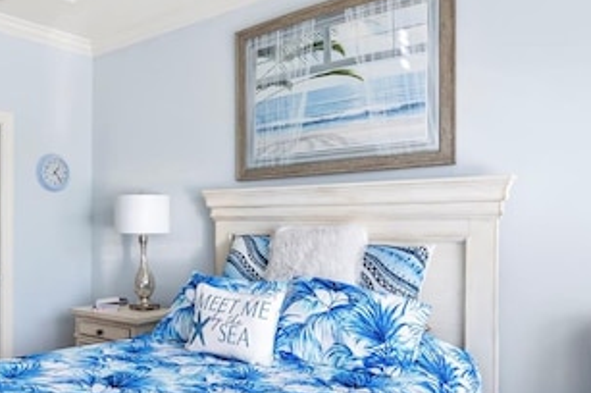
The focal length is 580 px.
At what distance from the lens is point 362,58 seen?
120 inches

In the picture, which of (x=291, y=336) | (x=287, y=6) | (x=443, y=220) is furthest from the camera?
(x=287, y=6)

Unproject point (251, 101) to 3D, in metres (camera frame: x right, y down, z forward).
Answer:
(-0.28, -0.56, 3.47)

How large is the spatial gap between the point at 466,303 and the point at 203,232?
5.59 feet

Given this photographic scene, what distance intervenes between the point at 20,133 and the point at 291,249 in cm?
223

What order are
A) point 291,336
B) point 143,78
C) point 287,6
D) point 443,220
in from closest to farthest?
point 291,336 → point 443,220 → point 287,6 → point 143,78

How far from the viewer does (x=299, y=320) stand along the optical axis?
2.35 m

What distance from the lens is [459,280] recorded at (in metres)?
2.70

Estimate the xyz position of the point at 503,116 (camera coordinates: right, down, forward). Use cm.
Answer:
(87, -34, 271)

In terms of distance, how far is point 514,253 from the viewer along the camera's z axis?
8.68 feet

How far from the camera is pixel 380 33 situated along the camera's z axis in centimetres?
300

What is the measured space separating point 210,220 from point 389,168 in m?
1.24

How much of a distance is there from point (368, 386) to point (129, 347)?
1.07 m

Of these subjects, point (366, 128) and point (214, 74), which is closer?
point (366, 128)

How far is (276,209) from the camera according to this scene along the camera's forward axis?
3.22 m

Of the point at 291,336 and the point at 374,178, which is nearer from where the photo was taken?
the point at 291,336

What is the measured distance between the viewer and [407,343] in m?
2.28

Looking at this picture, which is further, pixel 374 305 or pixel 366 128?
pixel 366 128

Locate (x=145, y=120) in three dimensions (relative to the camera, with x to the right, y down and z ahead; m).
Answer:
(-1.08, -0.54, 4.00)

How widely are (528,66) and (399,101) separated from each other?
0.56m

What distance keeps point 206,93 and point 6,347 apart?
221 cm

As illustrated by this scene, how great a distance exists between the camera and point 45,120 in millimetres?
3993

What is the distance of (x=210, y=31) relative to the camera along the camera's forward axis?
146 inches
